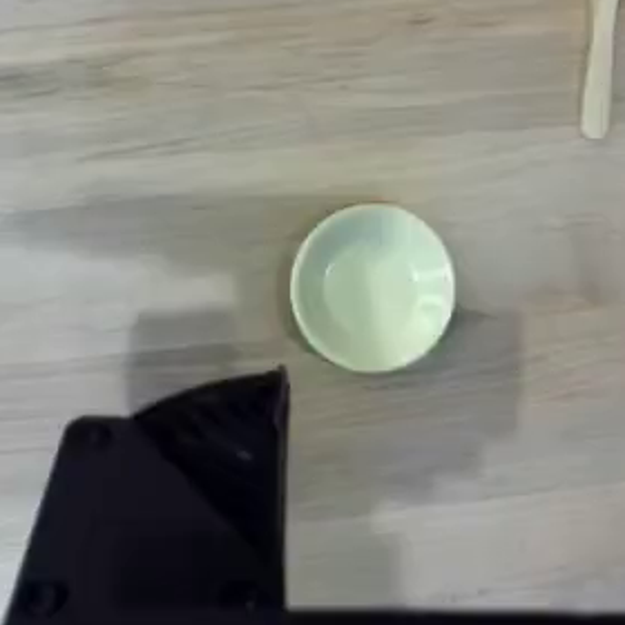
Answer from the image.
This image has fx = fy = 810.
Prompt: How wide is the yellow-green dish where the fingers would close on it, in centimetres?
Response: Roughly 8.1 cm.

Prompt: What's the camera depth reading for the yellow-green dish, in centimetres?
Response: 39.3 cm or so.

